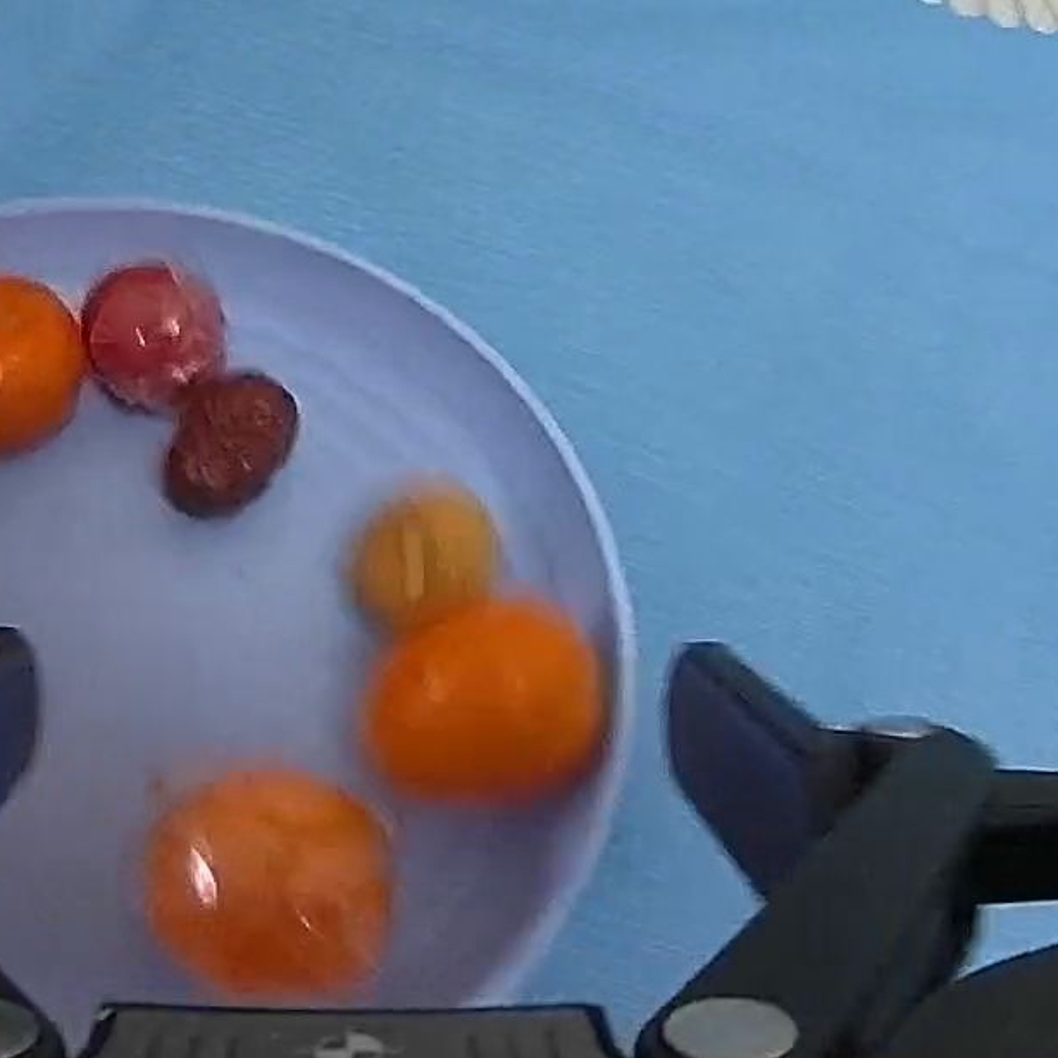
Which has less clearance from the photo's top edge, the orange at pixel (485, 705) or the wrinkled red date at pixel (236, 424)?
The wrinkled red date.
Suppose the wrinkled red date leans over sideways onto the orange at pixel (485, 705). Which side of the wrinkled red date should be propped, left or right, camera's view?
Right.
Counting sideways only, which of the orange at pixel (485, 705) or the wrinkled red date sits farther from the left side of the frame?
The orange.
